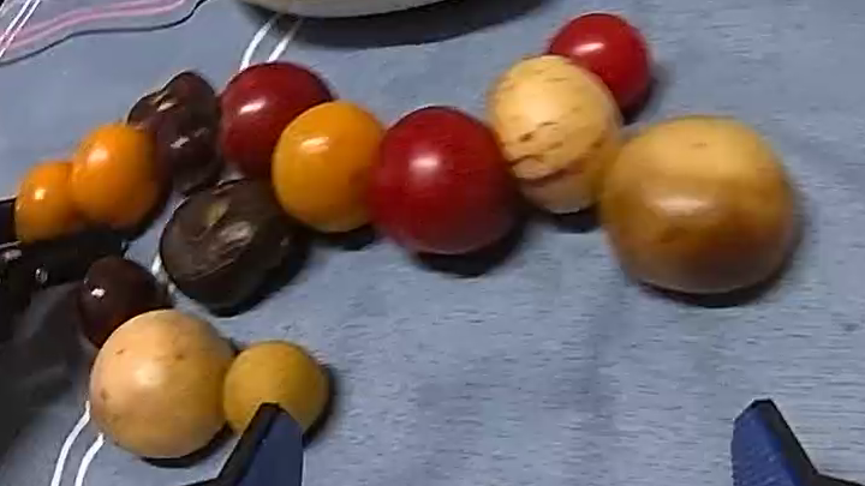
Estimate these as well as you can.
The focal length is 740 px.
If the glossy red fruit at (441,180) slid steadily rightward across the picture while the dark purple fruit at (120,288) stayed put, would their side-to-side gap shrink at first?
No.
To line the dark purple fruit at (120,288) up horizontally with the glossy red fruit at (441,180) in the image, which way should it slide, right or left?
Right.
